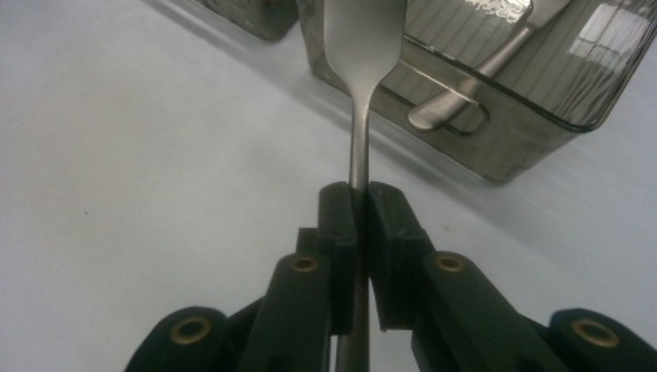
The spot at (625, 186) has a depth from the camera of 195 mm.
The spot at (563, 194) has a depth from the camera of 196 mm.
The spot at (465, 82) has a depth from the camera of 144 mm.
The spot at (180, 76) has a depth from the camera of 241 mm.
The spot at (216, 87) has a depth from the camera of 236 mm.
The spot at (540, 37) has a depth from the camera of 226 mm.
